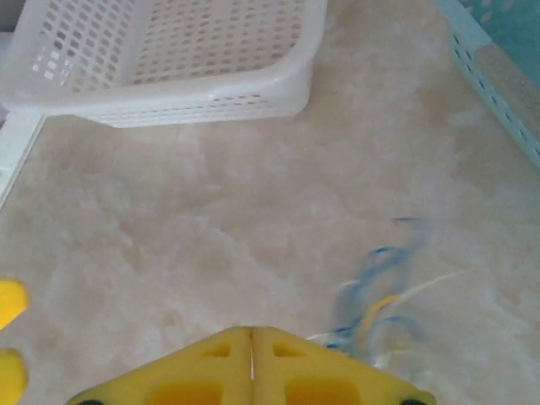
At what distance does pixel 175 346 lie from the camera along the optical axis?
0.34 metres

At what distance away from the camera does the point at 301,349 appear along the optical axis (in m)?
0.08

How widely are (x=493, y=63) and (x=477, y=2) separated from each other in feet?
0.28

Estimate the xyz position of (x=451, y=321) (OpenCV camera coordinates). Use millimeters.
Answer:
(108, 71, 288)

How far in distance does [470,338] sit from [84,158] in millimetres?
355

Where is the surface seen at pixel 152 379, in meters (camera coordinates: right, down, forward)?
(-0.018, 0.027, 0.071)

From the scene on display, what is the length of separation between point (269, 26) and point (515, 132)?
8.63 inches

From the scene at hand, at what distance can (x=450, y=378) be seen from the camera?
0.28m

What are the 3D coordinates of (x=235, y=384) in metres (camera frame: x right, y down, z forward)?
(-0.005, 0.027, 0.070)

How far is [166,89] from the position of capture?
0.940 ft

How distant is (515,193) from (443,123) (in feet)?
0.22

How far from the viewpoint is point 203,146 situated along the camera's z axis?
395 millimetres

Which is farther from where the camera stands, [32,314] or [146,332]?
[32,314]

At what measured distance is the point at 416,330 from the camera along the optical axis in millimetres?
292

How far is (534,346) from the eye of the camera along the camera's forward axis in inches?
10.63

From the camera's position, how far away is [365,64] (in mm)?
369

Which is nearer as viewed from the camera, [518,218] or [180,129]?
[518,218]

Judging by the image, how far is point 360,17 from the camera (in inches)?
15.18

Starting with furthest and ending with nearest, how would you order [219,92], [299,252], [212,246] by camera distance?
1. [212,246]
2. [299,252]
3. [219,92]

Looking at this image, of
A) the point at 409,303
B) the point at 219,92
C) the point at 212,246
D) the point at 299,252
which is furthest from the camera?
the point at 212,246

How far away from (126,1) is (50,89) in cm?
14.2

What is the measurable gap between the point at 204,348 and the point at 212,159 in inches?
12.32

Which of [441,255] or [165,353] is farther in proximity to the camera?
[165,353]
